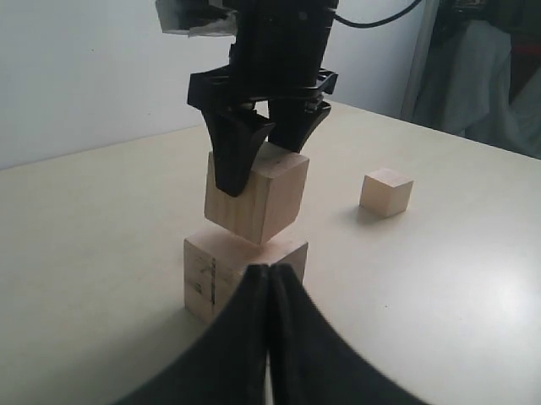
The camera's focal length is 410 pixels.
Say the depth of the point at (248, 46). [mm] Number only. 273
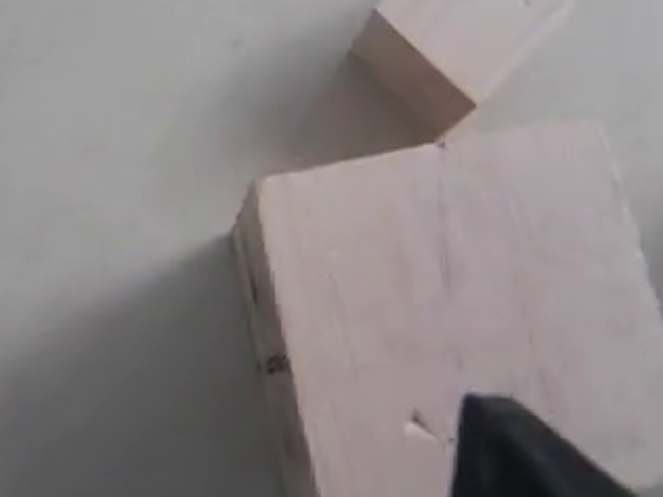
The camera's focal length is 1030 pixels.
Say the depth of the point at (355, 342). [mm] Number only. 225
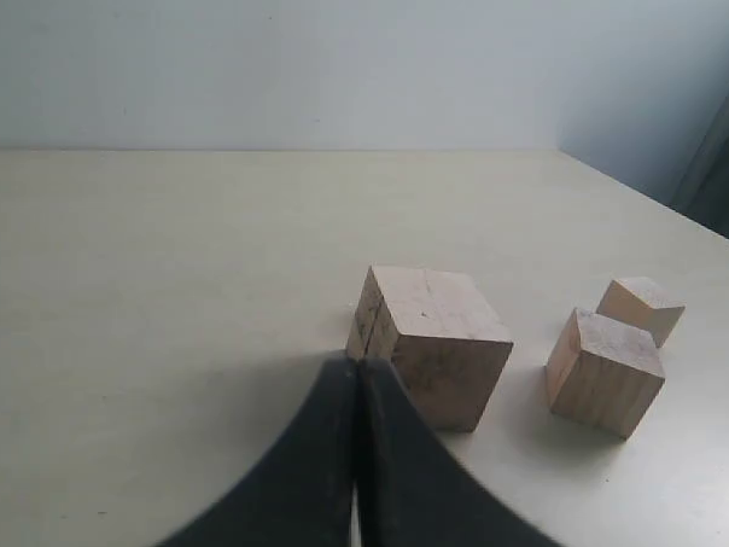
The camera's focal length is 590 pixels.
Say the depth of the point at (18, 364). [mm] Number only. 375
